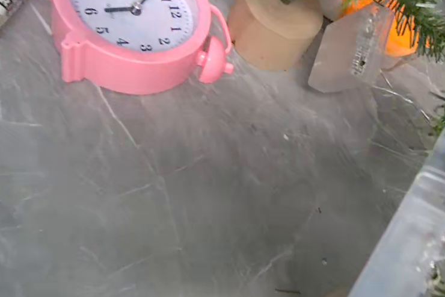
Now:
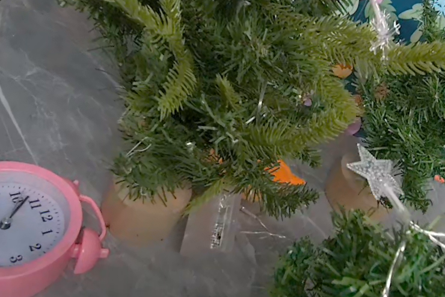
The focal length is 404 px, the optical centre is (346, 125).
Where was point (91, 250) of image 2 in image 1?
[216, 61]
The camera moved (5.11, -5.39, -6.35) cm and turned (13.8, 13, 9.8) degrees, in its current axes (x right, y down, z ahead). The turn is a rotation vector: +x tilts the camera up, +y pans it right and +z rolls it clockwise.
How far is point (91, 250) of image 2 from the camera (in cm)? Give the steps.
Same point in image 1: (216, 61)
Lens distortion: small, but non-square pixels can throw off triangulation
Estimated depth ~ 36.3 cm
